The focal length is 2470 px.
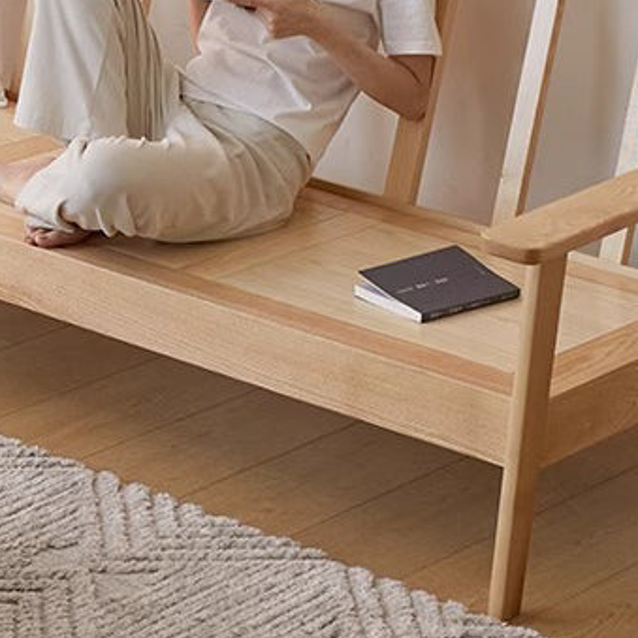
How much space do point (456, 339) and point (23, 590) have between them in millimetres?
621

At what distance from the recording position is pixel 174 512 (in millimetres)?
3139

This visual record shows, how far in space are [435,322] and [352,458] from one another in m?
0.33

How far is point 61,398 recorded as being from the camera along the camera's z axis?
11.5ft

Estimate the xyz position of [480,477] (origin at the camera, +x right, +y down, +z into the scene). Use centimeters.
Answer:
(22, 21, 336)

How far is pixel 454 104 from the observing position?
378 centimetres

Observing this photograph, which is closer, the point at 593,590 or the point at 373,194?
the point at 593,590

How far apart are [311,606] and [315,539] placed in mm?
224

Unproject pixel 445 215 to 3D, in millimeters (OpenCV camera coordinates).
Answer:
(180, -148, 3536)

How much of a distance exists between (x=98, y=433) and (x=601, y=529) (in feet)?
2.30

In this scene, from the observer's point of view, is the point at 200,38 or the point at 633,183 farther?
the point at 200,38

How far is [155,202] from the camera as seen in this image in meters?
3.26

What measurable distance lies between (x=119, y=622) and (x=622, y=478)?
2.69ft

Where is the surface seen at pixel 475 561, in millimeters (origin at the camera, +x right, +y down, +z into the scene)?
(194, 301, 3108)

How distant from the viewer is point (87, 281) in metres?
3.27

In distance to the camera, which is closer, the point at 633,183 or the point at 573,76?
the point at 633,183

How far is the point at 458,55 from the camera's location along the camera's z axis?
3.74 m

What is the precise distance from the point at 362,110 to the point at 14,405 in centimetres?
79

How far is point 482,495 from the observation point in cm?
331

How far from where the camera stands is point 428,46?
3.43 m

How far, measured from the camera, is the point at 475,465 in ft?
11.1
